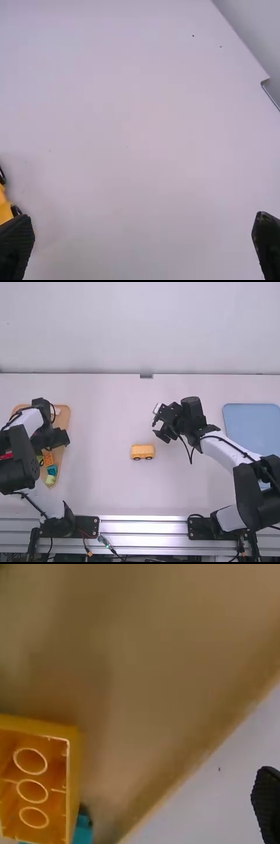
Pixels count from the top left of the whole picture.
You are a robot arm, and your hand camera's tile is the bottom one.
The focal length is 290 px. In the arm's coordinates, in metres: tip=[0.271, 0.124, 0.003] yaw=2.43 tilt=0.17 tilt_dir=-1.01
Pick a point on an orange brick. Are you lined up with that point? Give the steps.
Orange brick: pixel (74, 792)
Going straight down, the gripper lands at: (132, 732)
Gap right in the picture ≈ -0.022 m
Gap up in the picture ≈ -0.020 m
Picture right, in the arm's axes = (cos(yaw), sin(yaw)) = (cos(2.43), sin(2.43)) = (-0.757, 0.653)
Picture up, in the arm's axes = (-sin(yaw), cos(yaw)) = (-0.653, -0.757)
Move = gap right × picture right + gap up × picture up = -0.022 × (-0.757, 0.653) + (-0.020) × (-0.653, -0.757) = (0.030, 0.001) m
Goal = tip + move = (0.271, 0.124) + (0.030, 0.001) = (0.301, 0.125) m
Length of the move = √(0.030² + 0.001²) = 0.030 m
Lined up (within 0.02 m)? 0.030 ≥ 0.02, so no
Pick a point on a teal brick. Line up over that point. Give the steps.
Teal brick: pixel (84, 841)
Going straight down, the gripper lands at: (132, 732)
Gap right in the picture ≈ -0.020 m
Gap up in the picture ≈ -0.056 m
Picture right, in the arm's axes = (cos(yaw), sin(yaw)) = (cos(2.43), sin(2.43)) = (-0.757, 0.653)
Picture up, in the arm's axes = (-sin(yaw), cos(yaw)) = (-0.653, -0.757)
Move = gap right × picture right + gap up × picture up = -0.020 × (-0.757, 0.653) + (-0.056) × (-0.653, -0.757) = (0.052, 0.029) m
Goal = tip + move = (0.271, 0.124) + (0.052, 0.029) = (0.323, 0.153) m
Length of the move = √(0.052² + 0.029²) = 0.060 m
Lined up before the move (within 0.02 m)? 0.060 ≥ 0.02, so no
